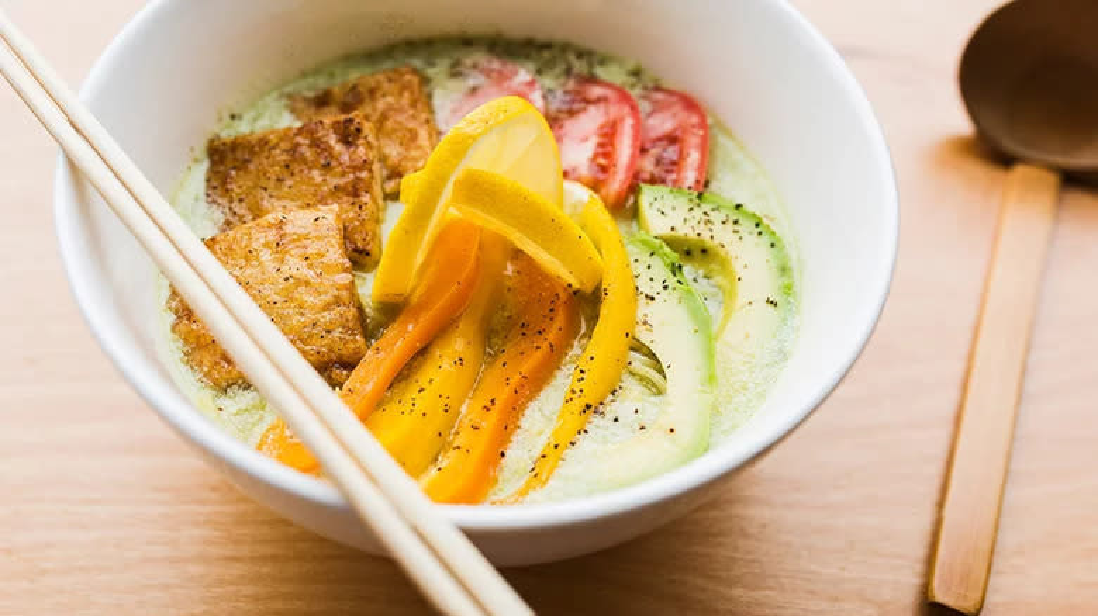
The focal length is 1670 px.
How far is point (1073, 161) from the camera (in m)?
0.51
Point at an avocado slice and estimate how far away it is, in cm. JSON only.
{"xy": [680, 370], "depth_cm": 40.8}
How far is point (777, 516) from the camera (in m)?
0.43
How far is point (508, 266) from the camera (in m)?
0.44
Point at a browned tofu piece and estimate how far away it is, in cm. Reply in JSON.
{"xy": [285, 293], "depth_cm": 42.8}
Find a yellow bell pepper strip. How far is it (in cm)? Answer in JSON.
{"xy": [597, 348], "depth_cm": 41.3}
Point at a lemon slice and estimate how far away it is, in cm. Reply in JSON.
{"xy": [461, 149], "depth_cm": 40.8}
